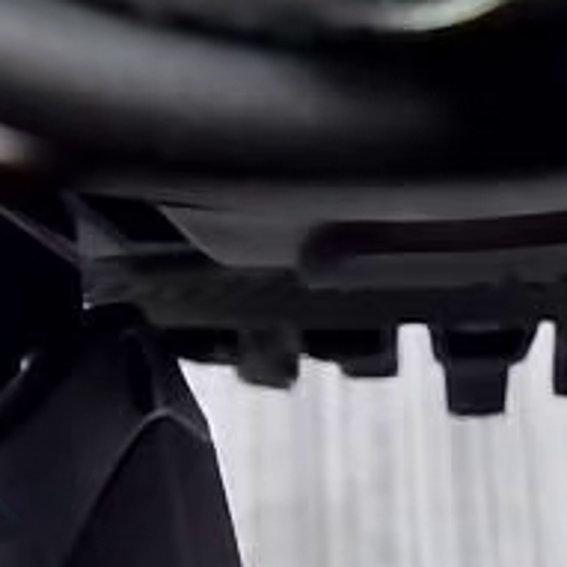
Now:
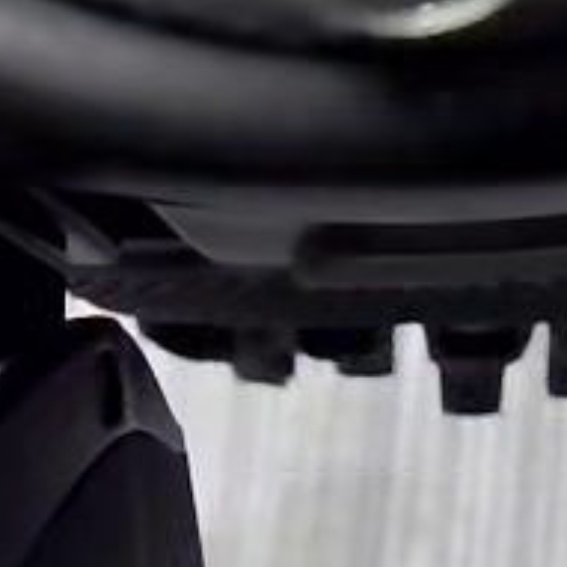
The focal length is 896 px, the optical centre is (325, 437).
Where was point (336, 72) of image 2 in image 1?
on the gripper
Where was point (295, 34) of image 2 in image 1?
on the gripper
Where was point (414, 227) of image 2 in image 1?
on the gripper
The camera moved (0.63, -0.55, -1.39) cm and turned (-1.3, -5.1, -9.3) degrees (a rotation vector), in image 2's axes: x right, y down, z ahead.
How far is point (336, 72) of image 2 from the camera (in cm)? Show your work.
Match in image 1: it moves with the camera, so can't triangulate
Depth: about 4.8 cm
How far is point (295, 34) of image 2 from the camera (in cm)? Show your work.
Match in image 1: it moves with the camera, so can't triangulate
Depth: about 4.7 cm
